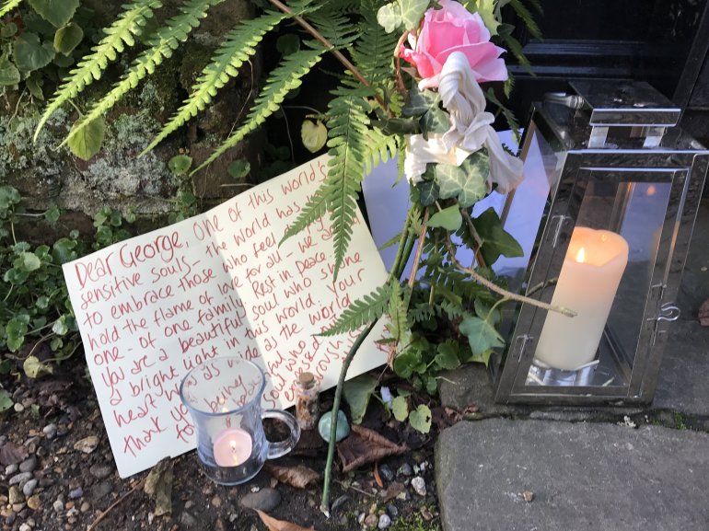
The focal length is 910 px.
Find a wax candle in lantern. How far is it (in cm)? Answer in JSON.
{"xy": [583, 298], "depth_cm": 78.1}
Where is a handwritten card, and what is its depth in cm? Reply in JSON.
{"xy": [218, 310], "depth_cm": 86.9}
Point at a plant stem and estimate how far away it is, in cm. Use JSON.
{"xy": [333, 415], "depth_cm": 80.3}
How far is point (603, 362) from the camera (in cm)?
82.7
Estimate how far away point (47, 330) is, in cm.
91.5
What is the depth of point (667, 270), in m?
0.751
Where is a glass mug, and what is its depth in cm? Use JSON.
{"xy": [232, 419], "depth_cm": 79.5}
